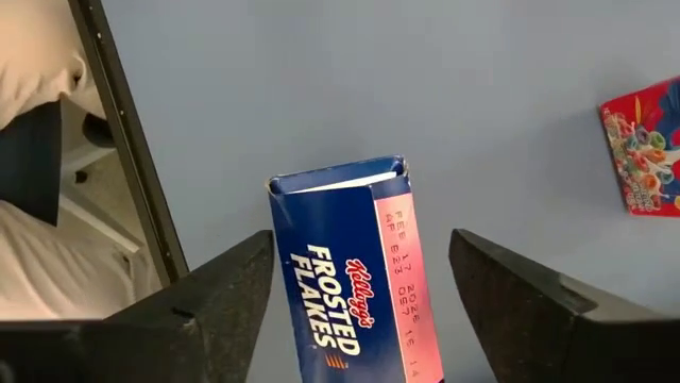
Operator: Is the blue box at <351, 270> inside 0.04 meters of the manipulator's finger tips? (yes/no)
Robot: Yes
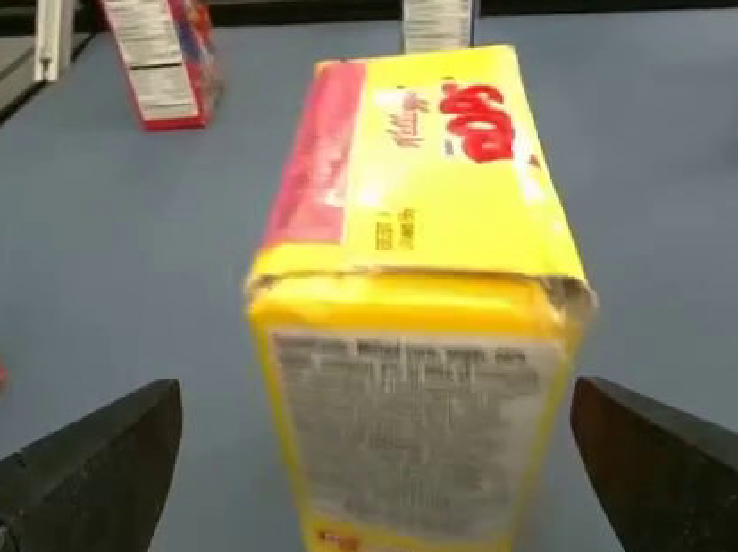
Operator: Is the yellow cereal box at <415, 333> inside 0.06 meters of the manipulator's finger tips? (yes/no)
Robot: Yes
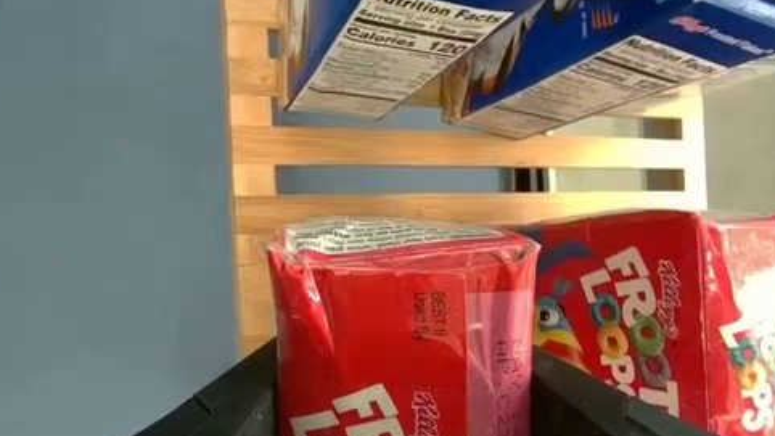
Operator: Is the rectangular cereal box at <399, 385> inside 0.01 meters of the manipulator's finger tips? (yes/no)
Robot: No
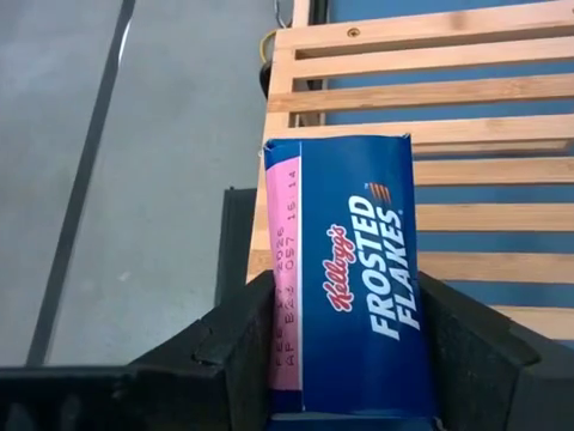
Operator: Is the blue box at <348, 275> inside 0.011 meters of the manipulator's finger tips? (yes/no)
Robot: No
